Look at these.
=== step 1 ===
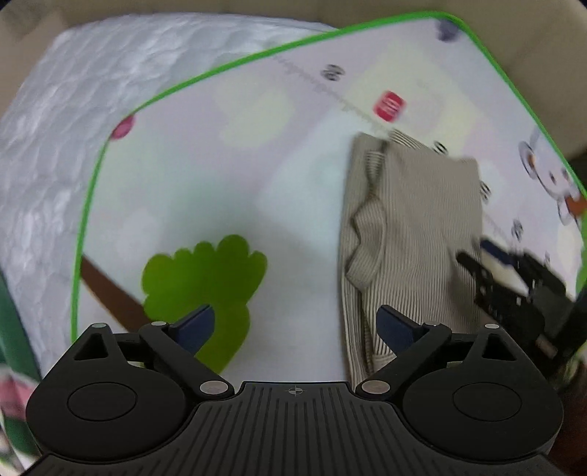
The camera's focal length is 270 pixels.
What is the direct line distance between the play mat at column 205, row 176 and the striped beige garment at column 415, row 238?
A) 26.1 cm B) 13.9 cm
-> A) 26.1 cm
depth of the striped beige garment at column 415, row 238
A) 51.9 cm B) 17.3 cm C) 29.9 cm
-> C) 29.9 cm
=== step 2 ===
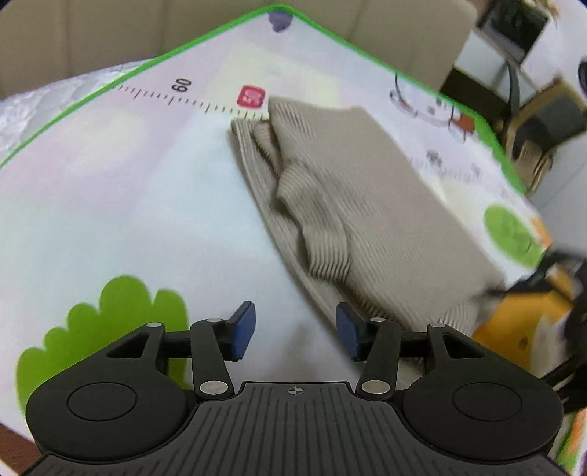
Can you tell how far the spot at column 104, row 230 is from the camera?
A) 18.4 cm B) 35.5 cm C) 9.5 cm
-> A) 18.4 cm
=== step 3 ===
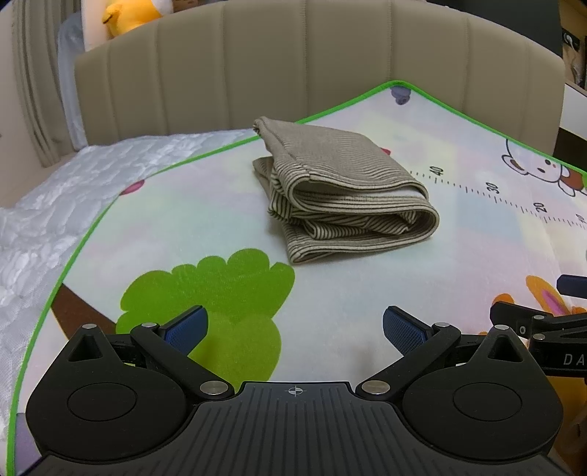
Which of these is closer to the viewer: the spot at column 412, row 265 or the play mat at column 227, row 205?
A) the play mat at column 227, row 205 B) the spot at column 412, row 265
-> B) the spot at column 412, row 265
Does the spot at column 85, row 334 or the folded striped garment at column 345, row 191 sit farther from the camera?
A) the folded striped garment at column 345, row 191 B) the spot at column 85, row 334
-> A) the folded striped garment at column 345, row 191
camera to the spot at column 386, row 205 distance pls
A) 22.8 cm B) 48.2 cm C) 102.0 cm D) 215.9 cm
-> A) 22.8 cm
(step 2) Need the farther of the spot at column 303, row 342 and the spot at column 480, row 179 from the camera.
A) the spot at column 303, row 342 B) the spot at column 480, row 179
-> B) the spot at column 480, row 179
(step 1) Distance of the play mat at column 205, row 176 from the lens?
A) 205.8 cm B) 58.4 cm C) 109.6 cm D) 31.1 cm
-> D) 31.1 cm
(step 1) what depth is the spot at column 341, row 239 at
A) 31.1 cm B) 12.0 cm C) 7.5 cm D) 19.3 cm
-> A) 31.1 cm
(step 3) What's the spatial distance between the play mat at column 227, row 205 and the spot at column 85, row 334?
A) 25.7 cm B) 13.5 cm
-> A) 25.7 cm
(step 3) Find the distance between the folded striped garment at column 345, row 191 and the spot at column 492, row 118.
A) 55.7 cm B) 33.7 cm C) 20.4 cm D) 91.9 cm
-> A) 55.7 cm
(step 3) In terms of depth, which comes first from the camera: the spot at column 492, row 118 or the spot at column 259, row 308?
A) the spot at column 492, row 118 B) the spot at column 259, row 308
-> B) the spot at column 259, row 308
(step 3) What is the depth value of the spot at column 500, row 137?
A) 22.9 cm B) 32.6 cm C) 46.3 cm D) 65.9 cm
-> C) 46.3 cm
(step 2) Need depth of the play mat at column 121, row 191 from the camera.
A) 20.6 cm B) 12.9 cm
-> A) 20.6 cm
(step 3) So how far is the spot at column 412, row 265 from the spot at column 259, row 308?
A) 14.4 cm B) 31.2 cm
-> A) 14.4 cm
